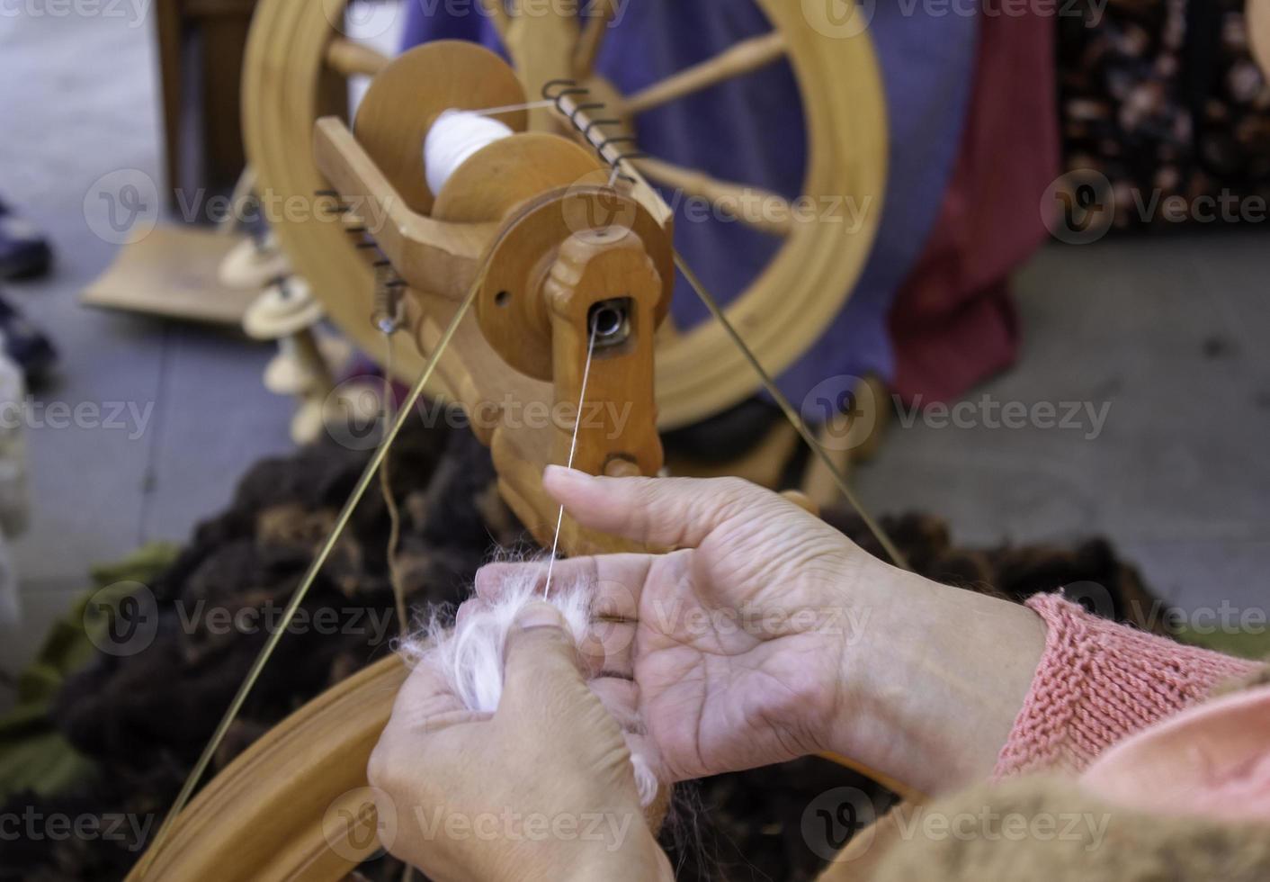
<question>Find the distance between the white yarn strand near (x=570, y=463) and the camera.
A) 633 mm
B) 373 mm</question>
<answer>A)</answer>
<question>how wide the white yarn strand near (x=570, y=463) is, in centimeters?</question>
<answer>0.1 cm</answer>
